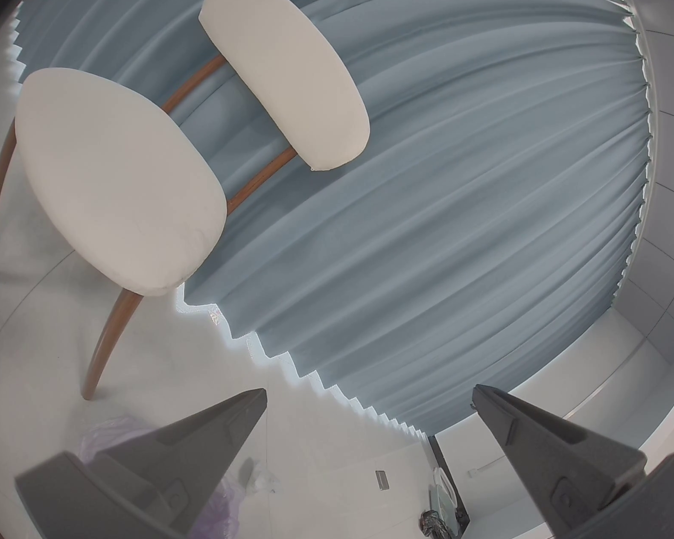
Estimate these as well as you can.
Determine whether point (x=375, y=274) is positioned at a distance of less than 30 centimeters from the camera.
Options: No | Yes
No
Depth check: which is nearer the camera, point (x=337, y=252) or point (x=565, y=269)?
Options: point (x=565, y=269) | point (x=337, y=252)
point (x=337, y=252)
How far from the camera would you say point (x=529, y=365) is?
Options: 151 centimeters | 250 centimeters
151 centimeters
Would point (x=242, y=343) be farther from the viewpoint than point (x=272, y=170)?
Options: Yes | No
Yes
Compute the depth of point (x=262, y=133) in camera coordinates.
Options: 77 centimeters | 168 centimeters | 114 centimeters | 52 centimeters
52 centimeters
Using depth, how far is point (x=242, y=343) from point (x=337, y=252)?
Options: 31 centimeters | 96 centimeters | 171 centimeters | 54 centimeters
54 centimeters
